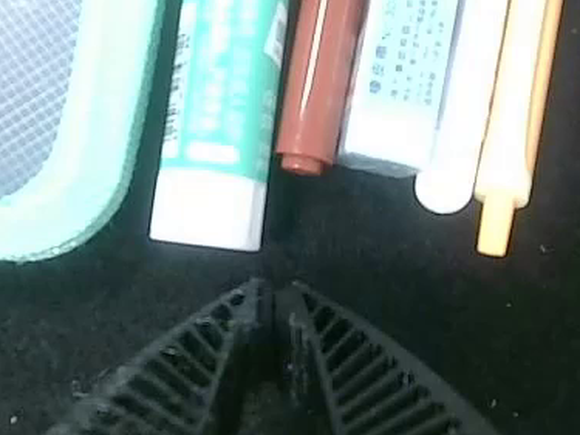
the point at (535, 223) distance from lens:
15.6cm.
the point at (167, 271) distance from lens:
15.4cm.
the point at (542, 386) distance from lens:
15.4cm.
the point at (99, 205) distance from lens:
14.1cm.
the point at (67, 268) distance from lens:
15.4cm.
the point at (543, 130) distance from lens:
15.7cm.
